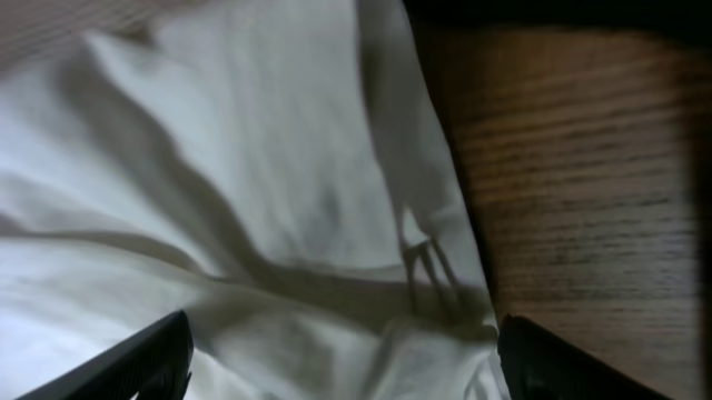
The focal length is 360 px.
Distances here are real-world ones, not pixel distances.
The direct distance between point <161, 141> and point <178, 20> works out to 35 millimeters.
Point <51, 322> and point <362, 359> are 141 millimeters apart.
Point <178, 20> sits 94 millimeters from the camera.
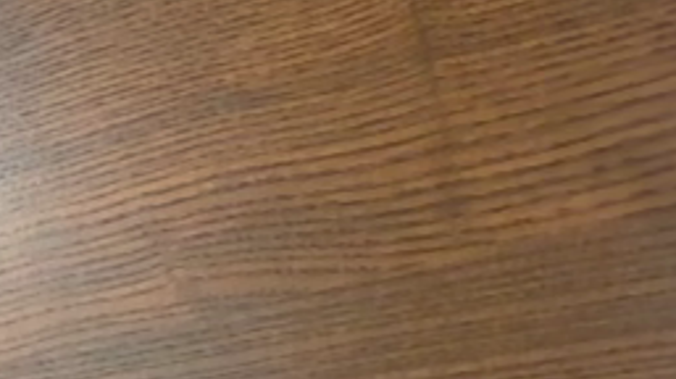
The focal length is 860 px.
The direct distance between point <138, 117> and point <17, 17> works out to 42 millimeters.
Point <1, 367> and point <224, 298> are 71 millimeters apart.
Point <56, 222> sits 223 millimeters from the camera.
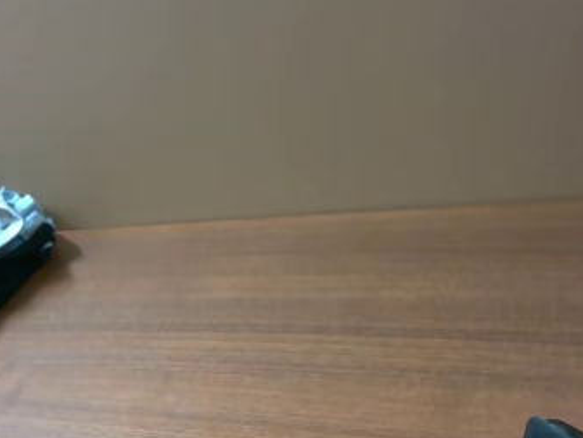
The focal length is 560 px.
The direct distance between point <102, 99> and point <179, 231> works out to 182 millimeters.
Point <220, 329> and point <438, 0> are 358 millimeters apart.
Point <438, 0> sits 528 millimeters from the camera.
